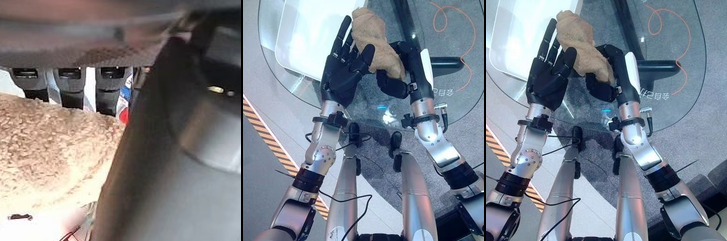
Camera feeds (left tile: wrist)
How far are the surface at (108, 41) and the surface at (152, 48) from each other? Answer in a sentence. The surface at (108, 41) and the surface at (152, 48) are 0.013m apart.
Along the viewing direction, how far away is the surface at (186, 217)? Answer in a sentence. The surface at (186, 217) sits 0.061m from the camera.
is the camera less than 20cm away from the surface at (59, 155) Yes.
